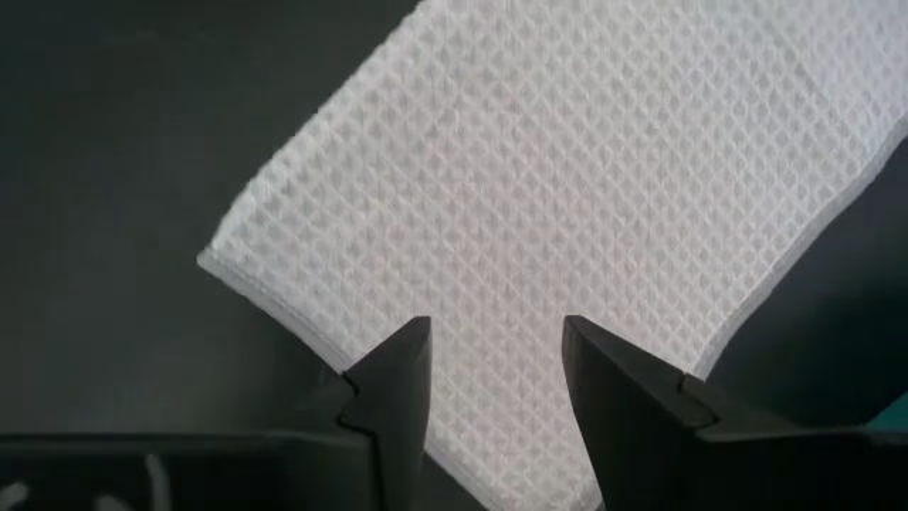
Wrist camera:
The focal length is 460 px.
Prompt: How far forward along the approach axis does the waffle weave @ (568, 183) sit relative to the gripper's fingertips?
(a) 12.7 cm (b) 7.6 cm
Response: b

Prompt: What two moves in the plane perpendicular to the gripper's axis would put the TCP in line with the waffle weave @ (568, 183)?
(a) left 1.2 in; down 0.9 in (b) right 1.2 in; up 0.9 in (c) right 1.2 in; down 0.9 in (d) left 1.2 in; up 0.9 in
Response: b

